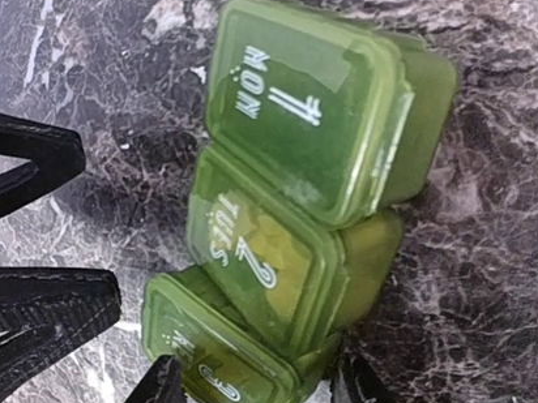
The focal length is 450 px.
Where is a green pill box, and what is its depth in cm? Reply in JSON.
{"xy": [332, 107], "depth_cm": 6.5}
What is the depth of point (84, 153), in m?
0.133
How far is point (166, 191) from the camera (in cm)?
12.6
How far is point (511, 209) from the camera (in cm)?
8.1
